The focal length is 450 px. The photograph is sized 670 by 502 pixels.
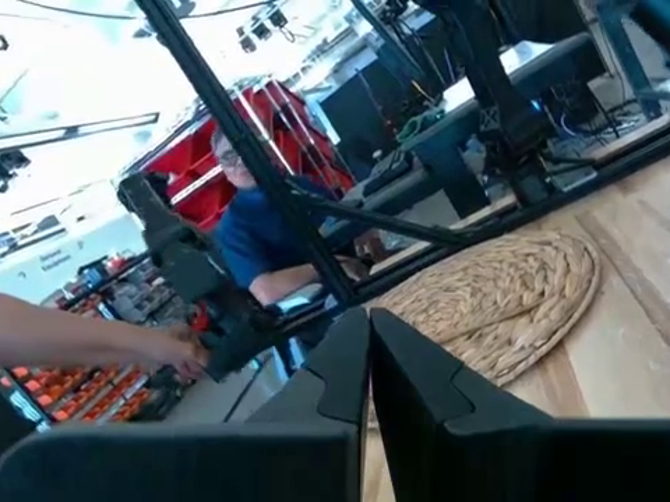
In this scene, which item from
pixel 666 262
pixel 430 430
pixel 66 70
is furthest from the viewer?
pixel 66 70

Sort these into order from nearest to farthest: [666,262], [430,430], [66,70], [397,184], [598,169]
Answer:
[430,430] → [666,262] → [598,169] → [397,184] → [66,70]

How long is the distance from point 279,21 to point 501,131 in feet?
11.250

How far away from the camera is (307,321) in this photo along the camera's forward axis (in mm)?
846

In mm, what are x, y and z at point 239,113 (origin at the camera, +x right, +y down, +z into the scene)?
(-159, -228, 748)

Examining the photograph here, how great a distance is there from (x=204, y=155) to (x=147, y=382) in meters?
1.797

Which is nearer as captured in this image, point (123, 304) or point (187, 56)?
point (187, 56)

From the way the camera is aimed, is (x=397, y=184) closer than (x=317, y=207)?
No

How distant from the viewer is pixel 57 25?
127.82 inches

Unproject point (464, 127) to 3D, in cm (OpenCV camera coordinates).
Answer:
(29.7, -28.4, 104.4)

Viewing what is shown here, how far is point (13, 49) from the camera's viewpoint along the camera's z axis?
3.118 meters

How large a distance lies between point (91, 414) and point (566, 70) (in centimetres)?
335.2

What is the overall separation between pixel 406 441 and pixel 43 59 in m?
4.162

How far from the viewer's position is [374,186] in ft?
4.052

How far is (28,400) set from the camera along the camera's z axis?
2.813 meters

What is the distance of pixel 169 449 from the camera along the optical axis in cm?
3.4

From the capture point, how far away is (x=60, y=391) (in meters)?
2.981

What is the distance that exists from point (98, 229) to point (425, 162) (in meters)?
3.611

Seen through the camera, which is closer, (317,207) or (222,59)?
(317,207)

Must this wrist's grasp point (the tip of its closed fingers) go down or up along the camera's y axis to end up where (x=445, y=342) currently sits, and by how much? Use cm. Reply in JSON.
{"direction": "down", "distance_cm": 8.4}

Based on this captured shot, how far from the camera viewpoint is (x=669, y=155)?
0.600 m

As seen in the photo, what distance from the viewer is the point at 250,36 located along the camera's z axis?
3.573 meters

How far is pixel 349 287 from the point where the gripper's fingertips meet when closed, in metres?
0.710

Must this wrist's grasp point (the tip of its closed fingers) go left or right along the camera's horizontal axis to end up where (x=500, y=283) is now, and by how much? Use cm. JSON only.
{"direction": "right", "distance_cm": 19.0}

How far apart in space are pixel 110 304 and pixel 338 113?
2332 mm

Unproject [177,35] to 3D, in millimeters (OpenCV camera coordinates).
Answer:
(-249, -342, 708)

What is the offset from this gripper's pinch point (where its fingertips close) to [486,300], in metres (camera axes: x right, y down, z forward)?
(0.169, 0.040, 0.424)
